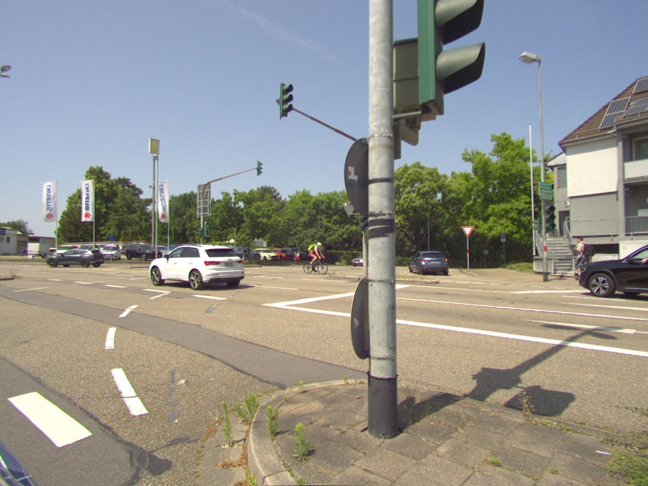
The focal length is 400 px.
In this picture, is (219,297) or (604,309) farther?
(219,297)

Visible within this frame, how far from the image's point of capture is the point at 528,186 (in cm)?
3328

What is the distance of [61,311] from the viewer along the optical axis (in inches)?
368

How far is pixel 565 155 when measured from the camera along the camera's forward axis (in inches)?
998

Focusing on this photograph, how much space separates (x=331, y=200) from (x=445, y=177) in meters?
28.7

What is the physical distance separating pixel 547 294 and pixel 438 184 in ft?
167

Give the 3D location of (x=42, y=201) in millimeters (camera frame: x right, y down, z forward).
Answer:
(-28310, -4053, 39741)

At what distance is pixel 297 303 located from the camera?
10578 millimetres

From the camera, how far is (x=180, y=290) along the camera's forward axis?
1400 cm

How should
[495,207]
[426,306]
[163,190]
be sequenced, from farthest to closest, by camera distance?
[163,190] → [495,207] → [426,306]

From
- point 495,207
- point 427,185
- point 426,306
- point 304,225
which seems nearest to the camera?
point 426,306

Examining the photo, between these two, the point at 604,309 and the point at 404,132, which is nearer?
the point at 404,132

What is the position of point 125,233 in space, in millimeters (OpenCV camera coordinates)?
(-33271, -1490, 66703)

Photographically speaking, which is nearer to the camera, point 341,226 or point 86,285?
point 86,285

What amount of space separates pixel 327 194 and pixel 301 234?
8802mm

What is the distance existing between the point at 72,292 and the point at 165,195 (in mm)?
27551

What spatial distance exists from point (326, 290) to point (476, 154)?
1083 inches

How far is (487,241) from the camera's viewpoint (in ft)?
252

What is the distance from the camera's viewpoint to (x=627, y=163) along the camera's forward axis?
21873 millimetres

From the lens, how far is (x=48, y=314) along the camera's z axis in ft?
29.3

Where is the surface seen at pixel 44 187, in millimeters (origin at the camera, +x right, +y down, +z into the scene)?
(-28427, -5484, 40140)

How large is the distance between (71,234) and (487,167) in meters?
73.9

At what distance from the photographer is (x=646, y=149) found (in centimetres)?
2266
